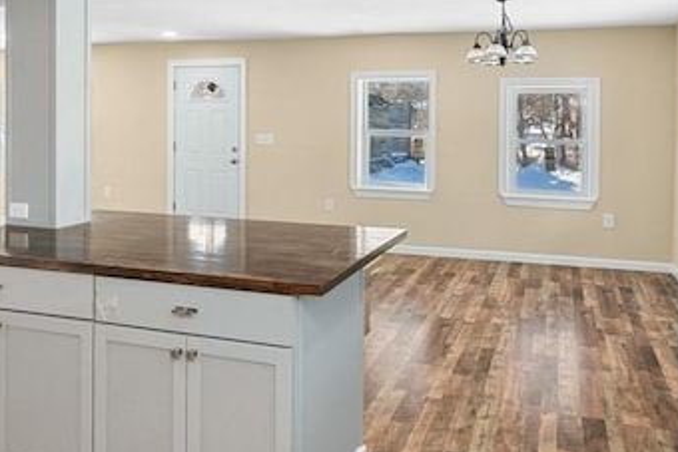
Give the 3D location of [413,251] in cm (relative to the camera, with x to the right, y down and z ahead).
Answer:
(79, 24, 638)

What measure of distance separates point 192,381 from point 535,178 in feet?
15.2

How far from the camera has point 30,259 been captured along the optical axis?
7.37 feet

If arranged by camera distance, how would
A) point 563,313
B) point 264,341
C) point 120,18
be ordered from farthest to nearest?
1. point 120,18
2. point 563,313
3. point 264,341

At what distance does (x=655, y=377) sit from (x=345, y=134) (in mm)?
4009

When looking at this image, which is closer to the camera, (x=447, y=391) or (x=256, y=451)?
(x=256, y=451)

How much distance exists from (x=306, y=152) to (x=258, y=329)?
491 cm

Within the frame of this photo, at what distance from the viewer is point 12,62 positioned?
288 centimetres

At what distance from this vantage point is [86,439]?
228 centimetres

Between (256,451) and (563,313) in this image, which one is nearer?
(256,451)

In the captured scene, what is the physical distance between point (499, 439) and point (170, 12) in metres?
4.18

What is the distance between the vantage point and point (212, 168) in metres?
7.18

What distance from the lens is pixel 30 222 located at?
2966 millimetres

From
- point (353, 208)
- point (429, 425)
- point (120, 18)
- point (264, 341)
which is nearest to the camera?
point (264, 341)

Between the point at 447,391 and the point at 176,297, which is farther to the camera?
the point at 447,391

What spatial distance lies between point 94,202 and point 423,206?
13.5 ft

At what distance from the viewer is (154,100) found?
288 inches

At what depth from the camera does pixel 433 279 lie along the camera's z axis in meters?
5.47

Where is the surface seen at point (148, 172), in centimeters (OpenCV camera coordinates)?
(-226, -68, 747)

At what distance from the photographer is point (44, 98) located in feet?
9.40

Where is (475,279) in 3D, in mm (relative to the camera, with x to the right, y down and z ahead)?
(1220, 456, 5430)

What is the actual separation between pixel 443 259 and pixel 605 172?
1.78 m

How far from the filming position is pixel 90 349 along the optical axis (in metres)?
2.22
